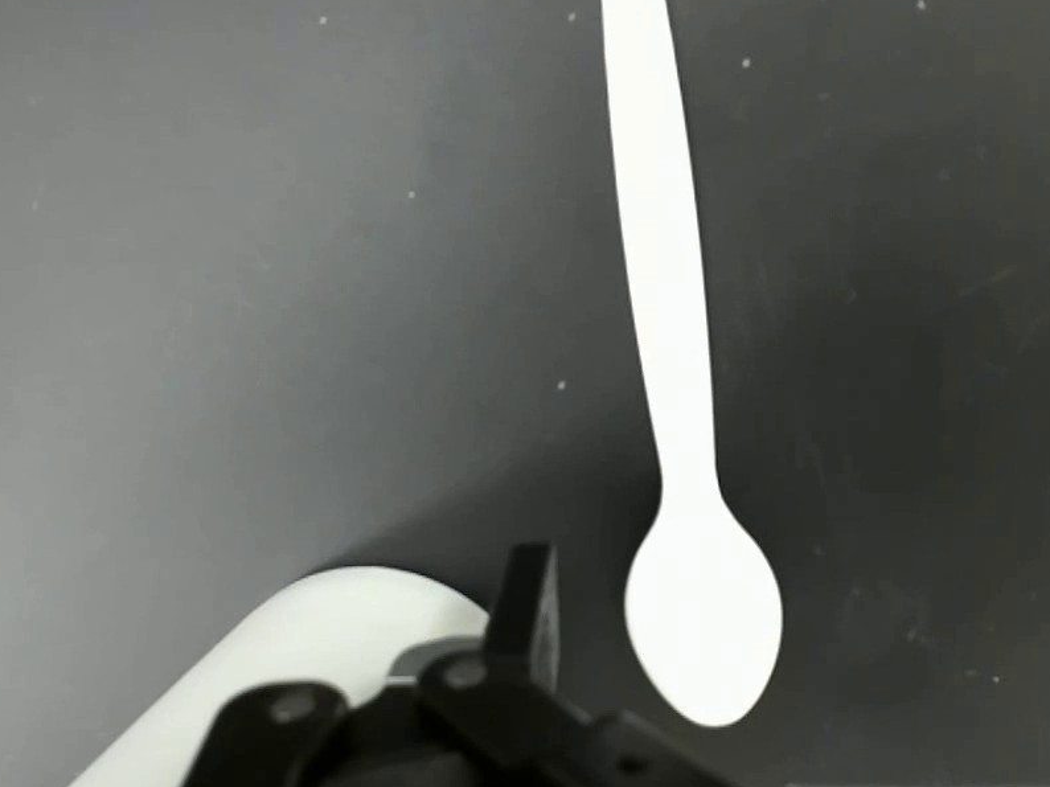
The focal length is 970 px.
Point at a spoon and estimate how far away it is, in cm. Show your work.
Location: (672, 318)
Edge pixels: (683, 98), (708, 727)
Span in pixels = sqrt((708 - 683)^2 + (727 - 98)^2) = 629 px
Real span: about 12.7 cm
Depth = focal length * real span / span in pixels = 970 * 12.7 / 629 = 19.6 cm
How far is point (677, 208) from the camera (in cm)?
17.3
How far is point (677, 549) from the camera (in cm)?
19.4
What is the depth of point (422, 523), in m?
0.199
